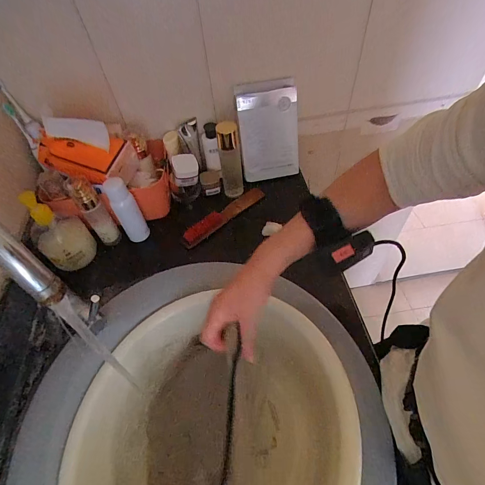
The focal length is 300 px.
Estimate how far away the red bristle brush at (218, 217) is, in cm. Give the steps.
Edges: (183, 243), (260, 189)
Actual size across the view ≈ 19.7 cm
Apparent size = √((260 - 183)² + (243 - 189)²) = 94 px
Distance from the camera = focal length · actual size / apparent size = 300 · 19.7 / 94 = 62.9 cm
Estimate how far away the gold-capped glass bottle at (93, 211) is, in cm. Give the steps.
Edges: (72, 177), (115, 245)
Actual size across the view ≈ 15.2 cm
Apparent size = √((115 - 72)² + (245 - 177)²) = 80 px
Distance from the camera = focal length · actual size / apparent size = 300 · 15.2 / 80 = 57.0 cm
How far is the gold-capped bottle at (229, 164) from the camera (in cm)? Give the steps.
Edges: (225, 120), (235, 198)
Actual size across the view ≈ 15.9 cm
Apparent size = √((235 - 225)² + (198 - 120)²) = 79 px
Distance from the camera = focal length · actual size / apparent size = 300 · 15.9 / 79 = 60.4 cm
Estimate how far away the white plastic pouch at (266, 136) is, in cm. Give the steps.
Edges: (263, 81), (275, 178)
Actual size across the view ≈ 21.5 cm
Apparent size = √((275 - 263)² + (178 - 81)²) = 98 px
Distance from the camera = focal length · actual size / apparent size = 300 · 21.5 / 98 = 65.8 cm
